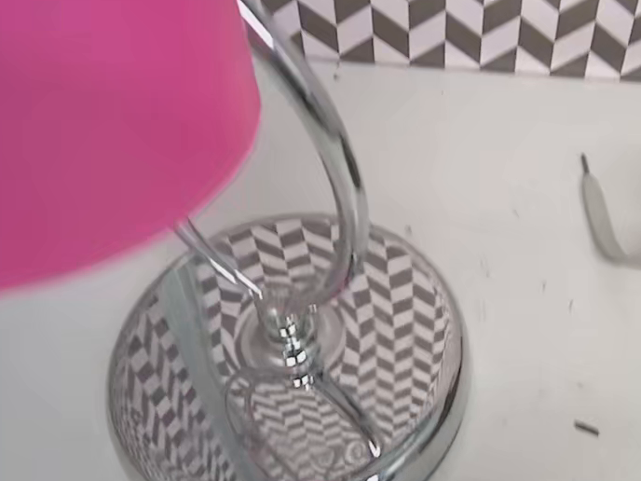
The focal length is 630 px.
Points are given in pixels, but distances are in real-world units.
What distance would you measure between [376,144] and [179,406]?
0.19 metres

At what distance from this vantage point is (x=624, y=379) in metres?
0.26

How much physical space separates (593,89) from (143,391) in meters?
0.33

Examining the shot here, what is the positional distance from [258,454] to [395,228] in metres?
0.13

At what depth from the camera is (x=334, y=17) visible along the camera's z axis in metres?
0.46

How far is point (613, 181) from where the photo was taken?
0.34 metres

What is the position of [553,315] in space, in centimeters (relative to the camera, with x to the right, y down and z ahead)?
(11.2, 3.4, 28.2)

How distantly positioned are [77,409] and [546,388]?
8.07 inches

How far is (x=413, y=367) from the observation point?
0.859 ft

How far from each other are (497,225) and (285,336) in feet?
0.42

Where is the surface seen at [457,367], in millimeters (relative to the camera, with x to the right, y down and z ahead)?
(61, 51, 260)

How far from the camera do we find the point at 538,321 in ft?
0.92

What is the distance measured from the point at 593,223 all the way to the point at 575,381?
0.09 meters

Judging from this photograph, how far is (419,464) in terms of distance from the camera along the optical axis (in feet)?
0.79

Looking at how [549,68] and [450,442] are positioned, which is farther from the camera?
[549,68]

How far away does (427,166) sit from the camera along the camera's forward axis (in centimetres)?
36.3

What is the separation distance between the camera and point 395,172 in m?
0.36

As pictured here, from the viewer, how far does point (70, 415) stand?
0.955ft

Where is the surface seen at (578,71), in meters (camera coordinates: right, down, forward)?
(0.190, -0.115, 0.433)
